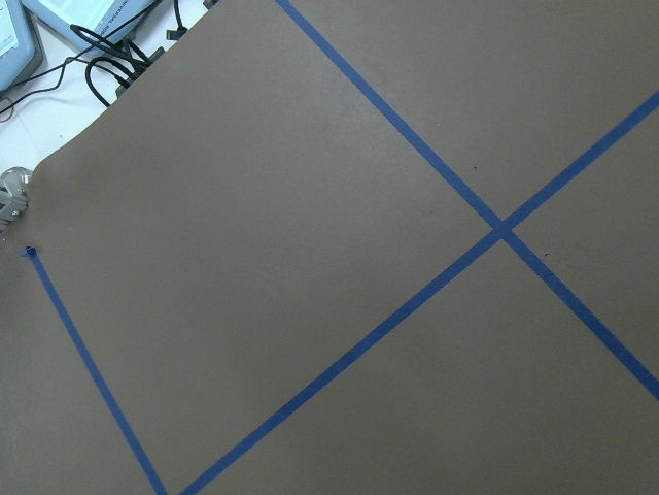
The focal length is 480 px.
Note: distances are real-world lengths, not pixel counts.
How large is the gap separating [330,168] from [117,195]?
0.244 metres

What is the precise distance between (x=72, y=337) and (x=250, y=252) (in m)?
0.222

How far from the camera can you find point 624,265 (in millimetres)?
374

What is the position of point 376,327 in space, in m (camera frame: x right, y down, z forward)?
(0.040, 0.072, 0.420)

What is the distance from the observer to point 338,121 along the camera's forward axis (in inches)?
18.44

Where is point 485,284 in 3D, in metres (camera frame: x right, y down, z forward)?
(0.130, 0.032, 0.401)

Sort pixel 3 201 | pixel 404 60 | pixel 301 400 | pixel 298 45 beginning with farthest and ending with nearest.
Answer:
pixel 3 201
pixel 298 45
pixel 404 60
pixel 301 400

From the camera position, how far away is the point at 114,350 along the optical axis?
491 mm

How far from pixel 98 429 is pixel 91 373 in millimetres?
56

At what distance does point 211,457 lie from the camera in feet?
1.442

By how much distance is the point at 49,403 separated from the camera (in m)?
0.502

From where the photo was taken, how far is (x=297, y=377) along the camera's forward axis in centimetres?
43.1

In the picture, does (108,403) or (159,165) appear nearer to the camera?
(108,403)

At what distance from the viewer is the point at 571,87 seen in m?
0.412

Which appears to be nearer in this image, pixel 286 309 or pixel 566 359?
pixel 566 359

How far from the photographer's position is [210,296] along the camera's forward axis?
471 mm

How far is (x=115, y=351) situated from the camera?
1.609 feet

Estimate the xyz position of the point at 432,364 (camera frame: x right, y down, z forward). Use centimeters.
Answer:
(8.6, 10.0, 40.0)

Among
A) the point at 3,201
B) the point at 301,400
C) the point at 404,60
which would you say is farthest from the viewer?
the point at 3,201

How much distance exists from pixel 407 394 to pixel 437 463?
5.8 centimetres

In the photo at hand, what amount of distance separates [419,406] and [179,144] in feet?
1.183

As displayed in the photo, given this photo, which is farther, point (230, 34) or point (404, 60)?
point (230, 34)

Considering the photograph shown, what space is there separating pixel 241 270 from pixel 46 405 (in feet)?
0.851
